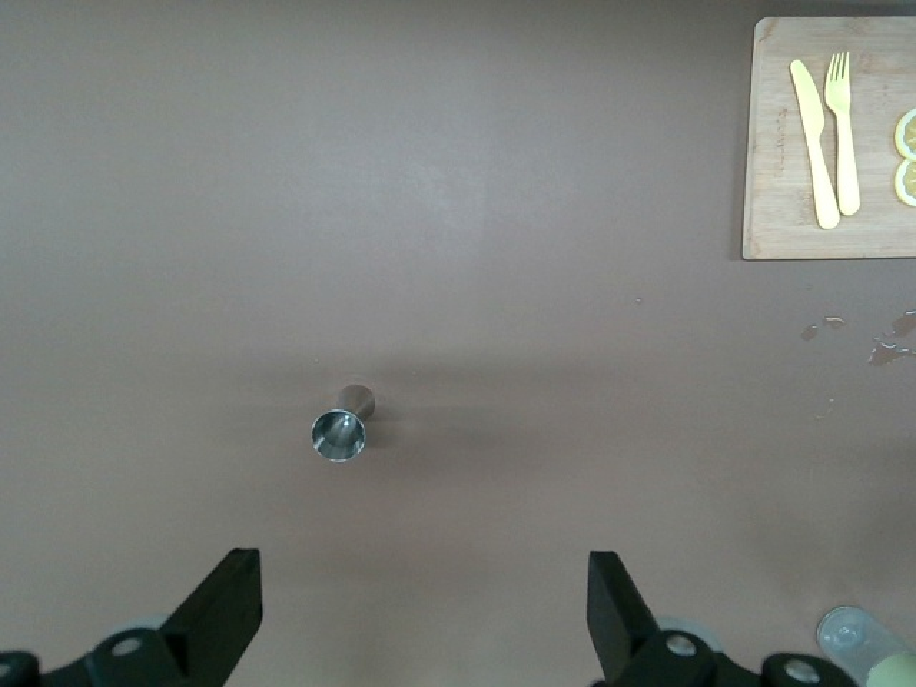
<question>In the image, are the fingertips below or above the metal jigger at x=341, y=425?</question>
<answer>below</answer>
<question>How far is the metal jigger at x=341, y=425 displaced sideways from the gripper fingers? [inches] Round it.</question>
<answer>4 left</answer>
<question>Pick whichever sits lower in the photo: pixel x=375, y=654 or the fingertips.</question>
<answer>pixel x=375, y=654</answer>
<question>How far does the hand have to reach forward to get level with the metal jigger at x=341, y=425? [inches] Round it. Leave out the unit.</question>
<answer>14</answer>
